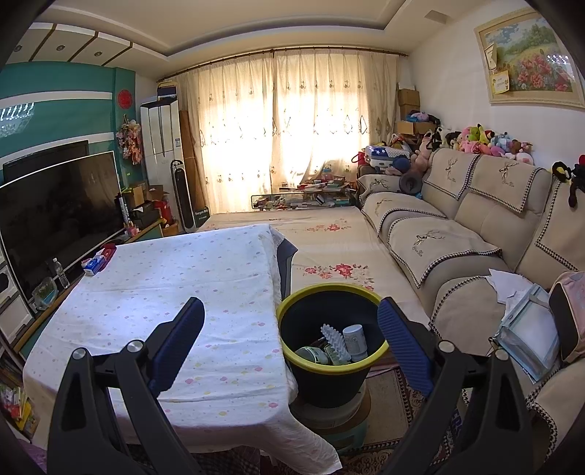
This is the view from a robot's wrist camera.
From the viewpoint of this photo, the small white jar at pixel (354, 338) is 44.0 cm away.
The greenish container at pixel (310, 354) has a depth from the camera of 38.7 cm.
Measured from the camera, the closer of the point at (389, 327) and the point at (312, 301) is the point at (389, 327).
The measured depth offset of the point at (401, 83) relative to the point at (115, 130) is 41.6 cm.
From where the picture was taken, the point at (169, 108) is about 215.0 cm away.
